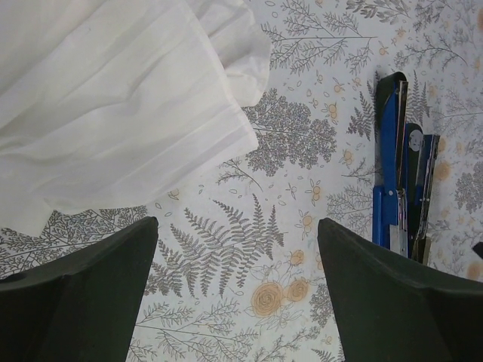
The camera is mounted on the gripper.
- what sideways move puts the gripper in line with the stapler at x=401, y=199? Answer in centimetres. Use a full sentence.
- Seen from the wrist camera, the stapler at x=401, y=199 is offset from the fingertips by 20.0 centimetres right.
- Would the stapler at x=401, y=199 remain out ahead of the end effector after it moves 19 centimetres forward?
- no
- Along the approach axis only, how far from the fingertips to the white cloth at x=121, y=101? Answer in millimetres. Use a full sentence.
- In the pointing direction, the distance still to close between the jaws and the white cloth at x=121, y=101 is 106 millimetres.
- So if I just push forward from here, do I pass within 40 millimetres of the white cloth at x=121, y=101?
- no
